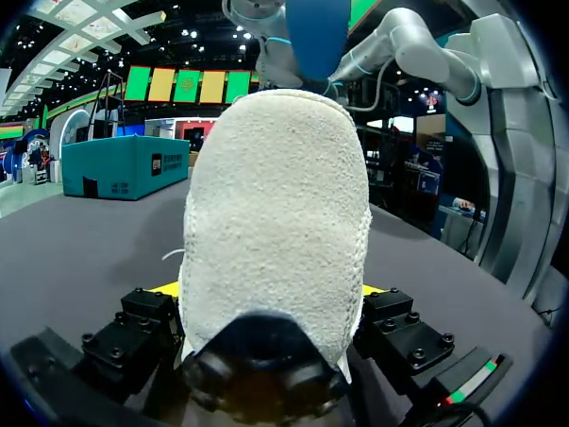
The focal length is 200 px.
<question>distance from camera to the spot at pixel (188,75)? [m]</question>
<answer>4.756 meters.</answer>
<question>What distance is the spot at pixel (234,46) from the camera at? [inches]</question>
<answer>I'd say 179.7 inches.</answer>
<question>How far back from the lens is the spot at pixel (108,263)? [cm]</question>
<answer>Approximately 13.7 centimeters.</answer>
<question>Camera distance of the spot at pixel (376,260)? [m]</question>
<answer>Approximately 0.223 meters.</answer>
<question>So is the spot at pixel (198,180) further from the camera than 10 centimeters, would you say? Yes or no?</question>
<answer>no</answer>
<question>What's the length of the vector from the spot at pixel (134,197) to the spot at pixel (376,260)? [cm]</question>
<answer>45.6 centimeters or so.</answer>
